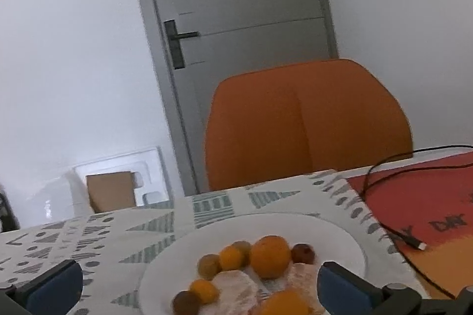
Edge to edge, the large orange at pixel [270, 253] spans 4 centimeters.
The white plate at pixel [172, 271] lies at a distance from the small dark round fruit at pixel [185, 304] of about 5 centimeters.
The distance from the camera to the small dark round fruit at pixel [185, 304] is 32 centimeters.
